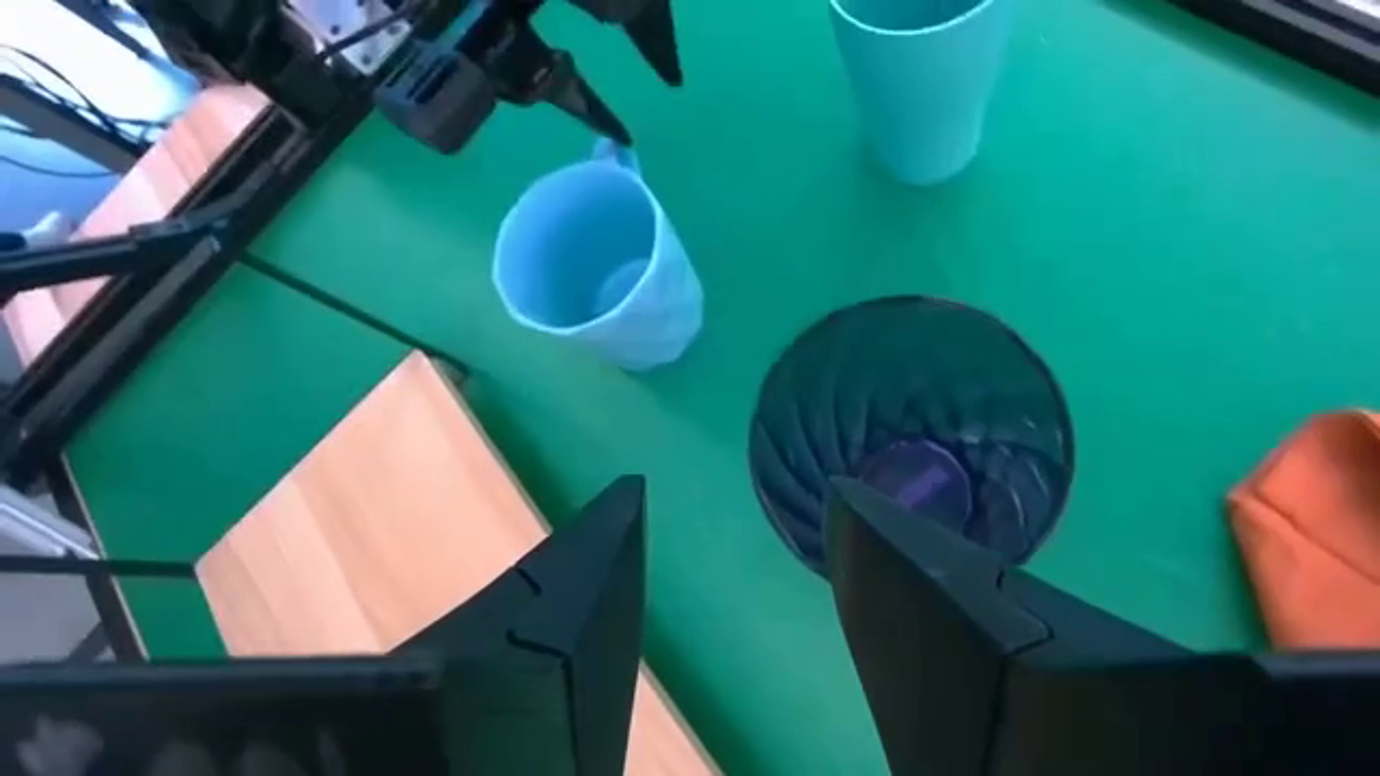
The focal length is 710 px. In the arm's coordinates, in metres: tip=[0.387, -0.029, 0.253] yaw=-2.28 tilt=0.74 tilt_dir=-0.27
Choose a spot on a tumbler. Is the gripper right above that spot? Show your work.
Tumbler: pixel (911, 440)
Going straight down, the gripper lands at: (900, 567)
Offset right in the image ≈ 0.011 m
Offset up in the image ≈ 0.059 m
Image right, in the arm's axes = (cos(yaw), sin(yaw)) = (cos(-2.28), sin(-2.28)) = (-0.651, -0.759)
Image up, in the arm's axes = (-sin(yaw), cos(yaw)) = (0.759, -0.651)
Move = offset right * image right + offset up * image up = 0.011 * (-0.651, -0.759) + 0.059 * (0.759, -0.651) = (0.038, -0.047) m
Goal = tip + move = (0.387, -0.029) + (0.038, -0.047) = (0.425, -0.076) m
Length of the move = sqrt(0.038^2 + (-0.047)^2) = 0.060 m
Lined up (within 0.02 m)? 0.060 >= 0.02, so no
